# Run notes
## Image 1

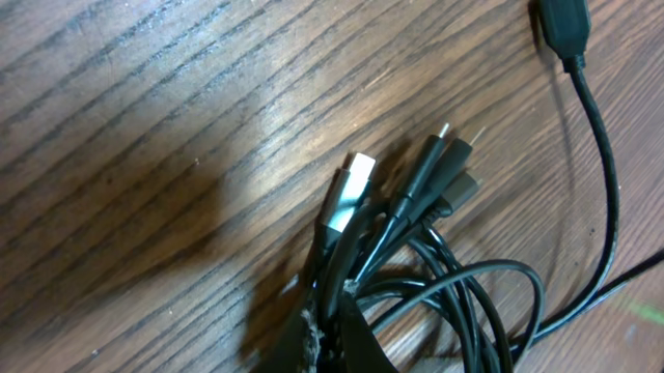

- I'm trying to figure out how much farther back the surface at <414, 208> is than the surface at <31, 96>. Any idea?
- 37mm
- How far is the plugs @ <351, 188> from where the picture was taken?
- 118mm
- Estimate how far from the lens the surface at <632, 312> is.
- 238mm
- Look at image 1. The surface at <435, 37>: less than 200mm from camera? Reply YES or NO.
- YES
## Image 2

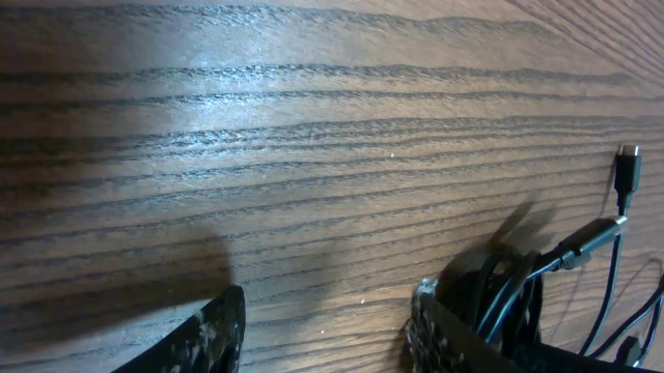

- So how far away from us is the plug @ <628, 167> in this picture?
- 217mm
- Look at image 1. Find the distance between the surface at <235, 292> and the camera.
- 111mm
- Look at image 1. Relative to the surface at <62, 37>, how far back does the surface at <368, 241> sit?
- 36mm
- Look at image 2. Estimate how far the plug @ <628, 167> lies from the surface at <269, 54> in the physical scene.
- 245mm
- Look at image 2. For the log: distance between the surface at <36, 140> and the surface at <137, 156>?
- 19mm
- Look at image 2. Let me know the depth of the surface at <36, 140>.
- 71mm
